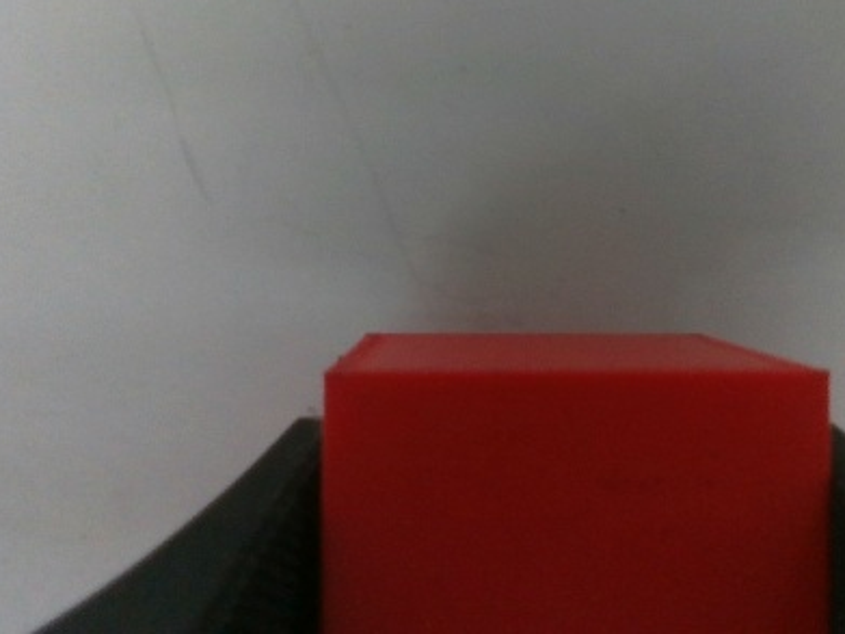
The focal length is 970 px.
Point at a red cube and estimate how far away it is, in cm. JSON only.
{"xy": [575, 474], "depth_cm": 9.7}
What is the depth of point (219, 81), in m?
0.15
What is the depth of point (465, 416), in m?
0.10
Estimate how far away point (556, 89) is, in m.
0.16
